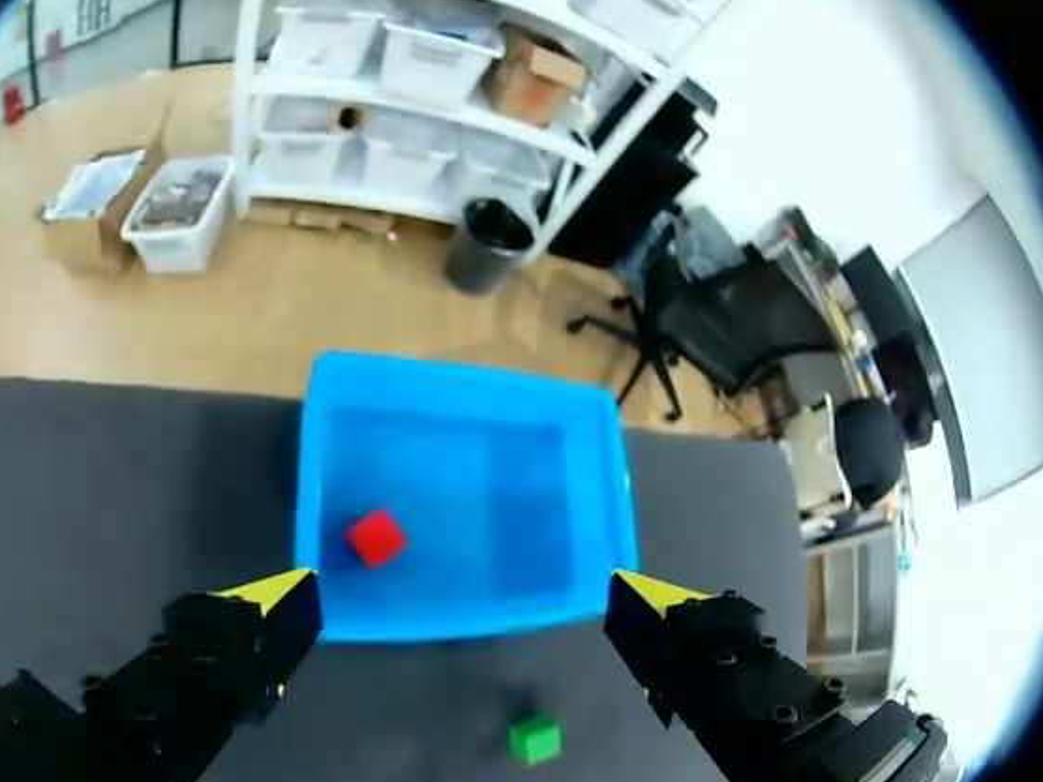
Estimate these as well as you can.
Turn the picture a quarter turn counterclockwise: would the green cube located at (535, 739) be above or below the red cube located at (377, 541)?
Options: above | below
above

Treated as a south-up map, would the green cube located at (535, 739) lie to the south of the red cube located at (377, 541)?
Options: no | yes
no

If each object's y is its pixel distance from the top edge of the image, which is farther from zero, the green cube located at (535, 739) or the red cube located at (377, 541)?
Options: the green cube | the red cube
the green cube

In this photo, which way should my eyes move to go from the red cube located at (377, 541) to the green cube located at (535, 739), right or left?
Options: left | right
right

